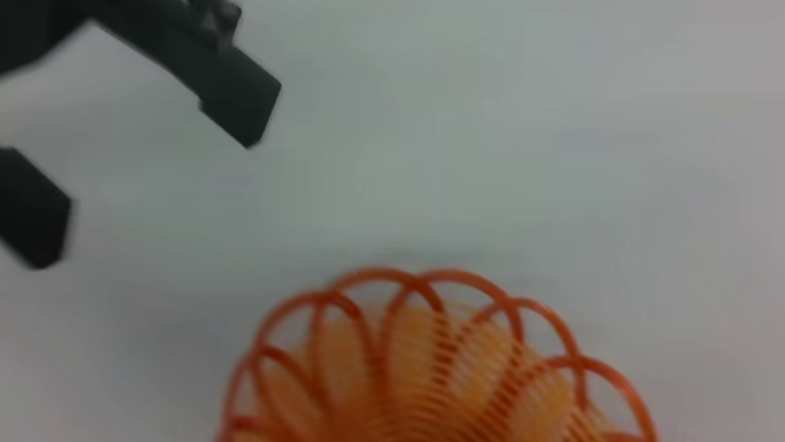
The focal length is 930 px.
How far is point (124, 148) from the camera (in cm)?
40.9
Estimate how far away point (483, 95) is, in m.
0.422
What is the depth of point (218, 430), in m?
0.319
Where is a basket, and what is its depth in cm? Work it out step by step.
Position in the image: (361, 405)
Opposite edges: (223, 417), (649, 417)
Size in pixels = 649 - 223 = 426 px
Real size ≈ 14.2 cm
Depth = focal length × real size / size in pixels = 930 × 14.2 / 426 = 31.0 cm
